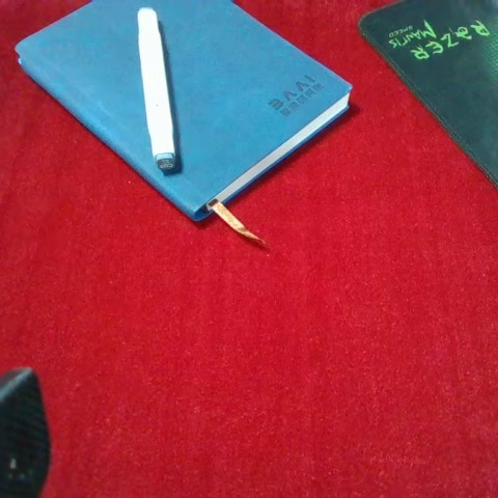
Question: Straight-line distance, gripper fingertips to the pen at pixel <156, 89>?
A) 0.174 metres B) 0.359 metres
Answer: B)

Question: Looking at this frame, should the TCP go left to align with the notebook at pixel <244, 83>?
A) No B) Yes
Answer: B)

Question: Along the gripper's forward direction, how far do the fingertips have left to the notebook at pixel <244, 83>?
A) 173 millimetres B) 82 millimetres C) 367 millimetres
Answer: C)

